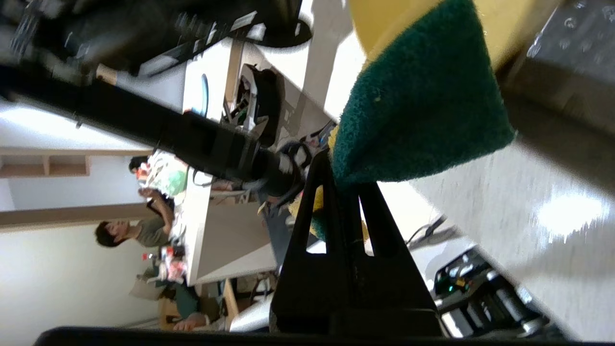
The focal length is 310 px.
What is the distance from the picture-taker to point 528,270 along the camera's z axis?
9.93 inches

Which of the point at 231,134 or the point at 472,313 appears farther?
the point at 472,313

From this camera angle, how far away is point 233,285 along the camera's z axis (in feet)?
6.369

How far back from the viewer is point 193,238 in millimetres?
1611

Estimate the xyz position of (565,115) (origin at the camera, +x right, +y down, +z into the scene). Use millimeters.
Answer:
(324, -72, 387)

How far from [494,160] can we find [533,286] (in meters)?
0.108

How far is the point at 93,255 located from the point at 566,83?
401.0cm

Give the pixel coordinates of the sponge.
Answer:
[423,116]

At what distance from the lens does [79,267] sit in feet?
10.502

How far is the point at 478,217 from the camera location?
0.288 metres

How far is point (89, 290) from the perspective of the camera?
329.9 centimetres

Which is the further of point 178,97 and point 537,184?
point 178,97

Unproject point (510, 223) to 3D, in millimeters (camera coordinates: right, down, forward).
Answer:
(173, 43, 264)

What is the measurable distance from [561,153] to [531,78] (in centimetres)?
22.7

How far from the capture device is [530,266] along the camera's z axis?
0.251 metres

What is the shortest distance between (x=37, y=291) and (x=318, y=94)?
12.940 ft

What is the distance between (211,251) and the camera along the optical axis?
5.582ft

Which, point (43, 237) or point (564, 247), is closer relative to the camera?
point (564, 247)
